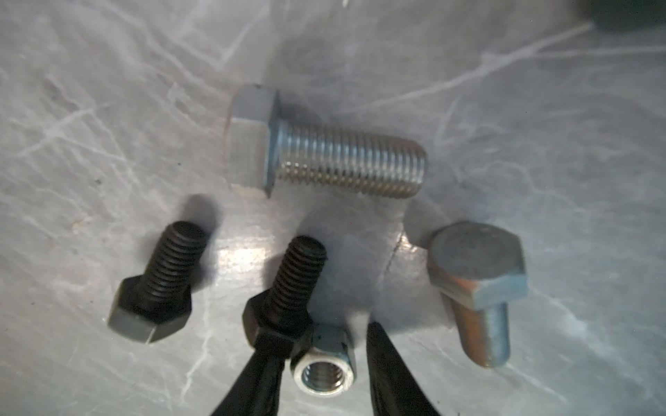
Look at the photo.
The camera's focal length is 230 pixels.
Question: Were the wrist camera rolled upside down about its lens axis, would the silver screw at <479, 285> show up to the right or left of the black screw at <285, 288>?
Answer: left

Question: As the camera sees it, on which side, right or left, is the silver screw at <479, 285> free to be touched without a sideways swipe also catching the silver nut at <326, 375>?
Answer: right

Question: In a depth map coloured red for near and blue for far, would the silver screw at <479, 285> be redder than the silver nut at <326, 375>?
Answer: yes

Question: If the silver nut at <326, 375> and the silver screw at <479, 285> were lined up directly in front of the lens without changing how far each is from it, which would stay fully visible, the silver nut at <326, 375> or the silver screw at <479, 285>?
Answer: the silver screw

